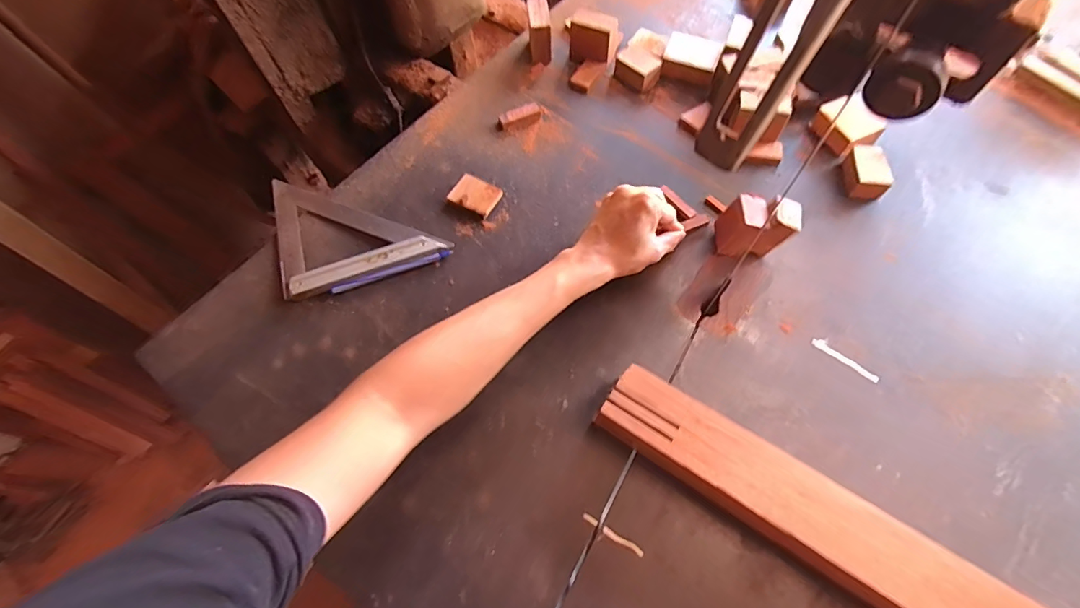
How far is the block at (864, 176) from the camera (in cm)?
55.4
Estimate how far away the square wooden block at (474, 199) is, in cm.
57.4
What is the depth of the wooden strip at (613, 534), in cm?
40.9
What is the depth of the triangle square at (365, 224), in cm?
54.2
